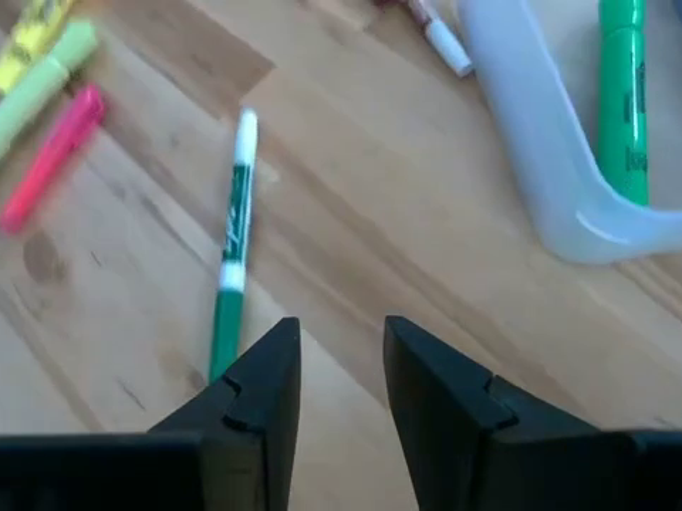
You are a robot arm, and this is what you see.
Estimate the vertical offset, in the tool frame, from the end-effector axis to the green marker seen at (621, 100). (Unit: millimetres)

Move the gripper 50 mm up.

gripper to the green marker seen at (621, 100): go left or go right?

That's right.

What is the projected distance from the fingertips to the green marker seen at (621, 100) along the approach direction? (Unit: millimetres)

About 103 mm, forward only.

